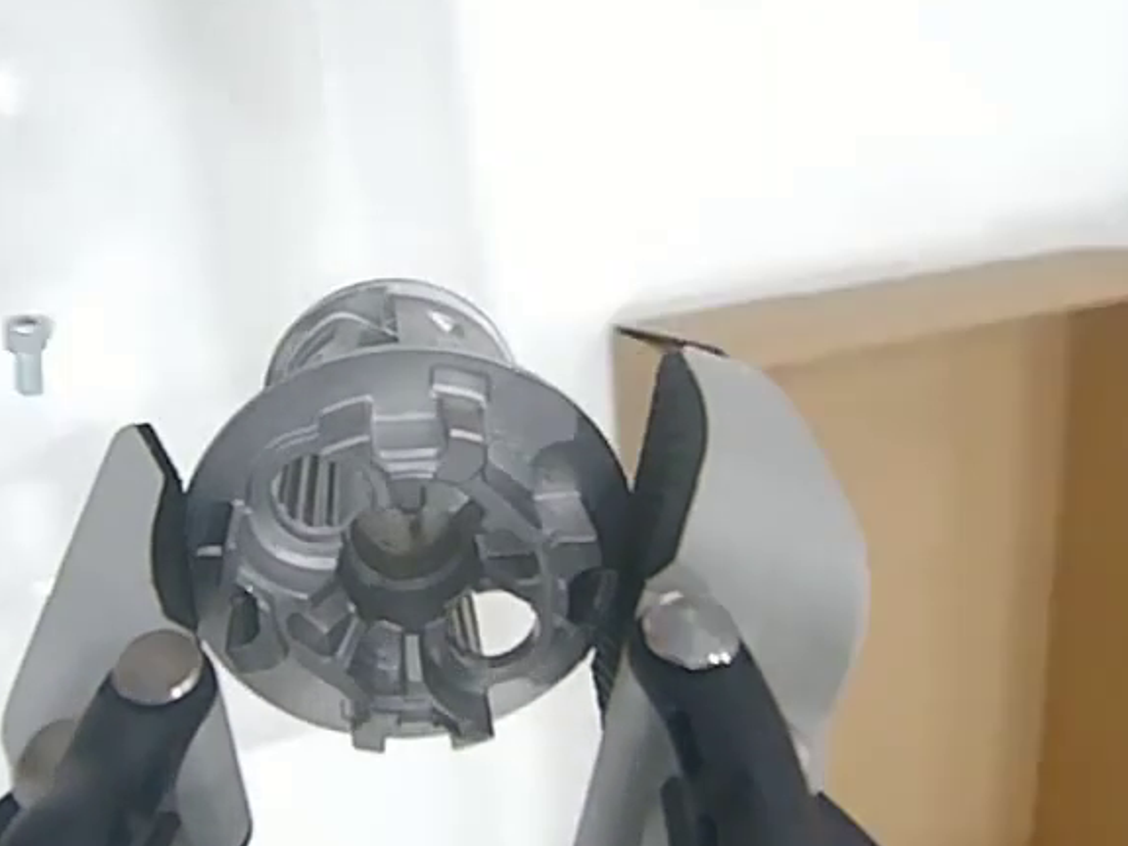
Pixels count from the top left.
1. To pick up the metal hub at x=406, y=517, how wide is it across? Use a full sentence.
Edge to edge, the metal hub at x=406, y=517 spans 0.049 m.
2. Estimate the distance between the camera and the metal hub at x=406, y=517. Use a full sentence.
The scene depth at the metal hub at x=406, y=517 is 0.107 m.
